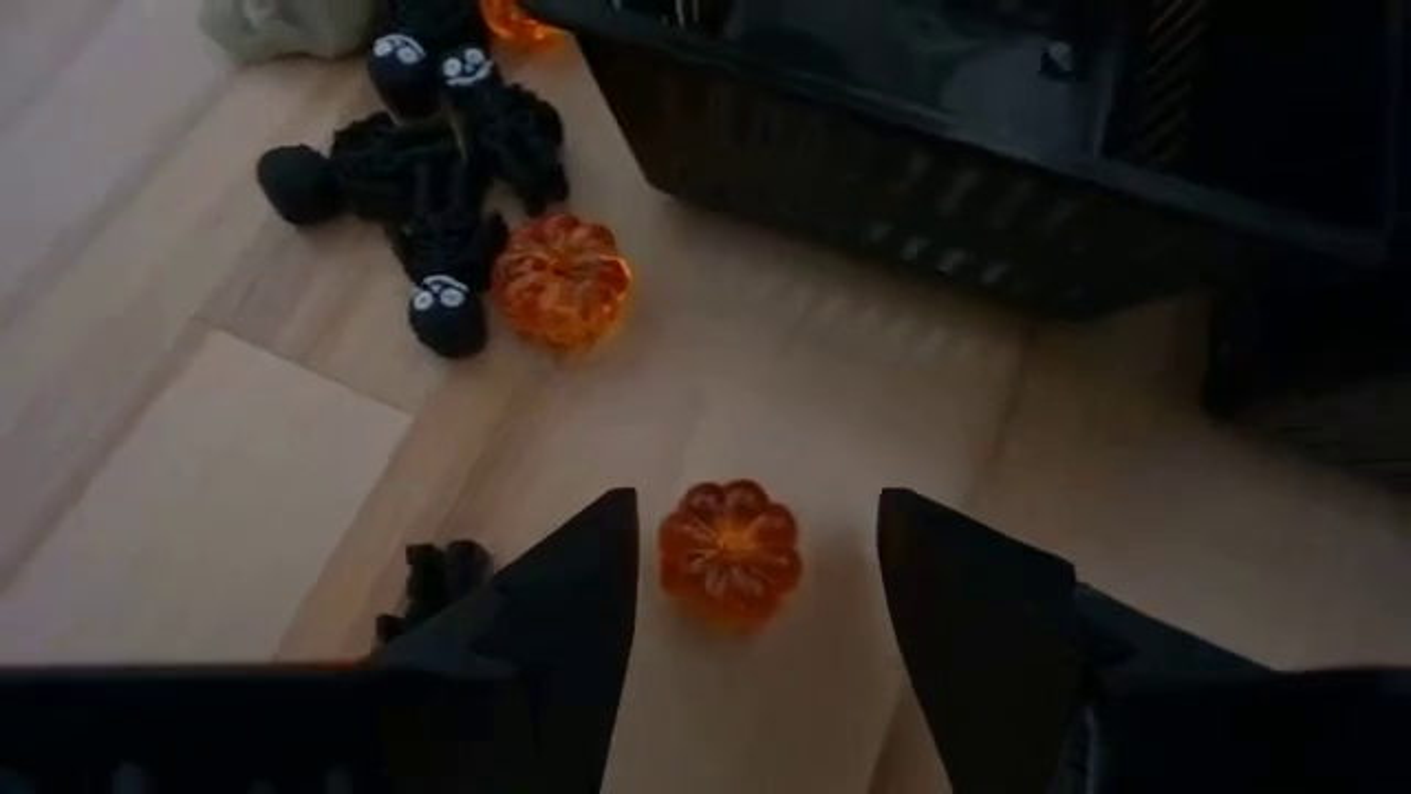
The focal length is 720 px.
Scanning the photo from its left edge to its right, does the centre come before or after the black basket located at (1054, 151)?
before
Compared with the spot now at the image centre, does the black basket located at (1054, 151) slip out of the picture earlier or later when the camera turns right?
later
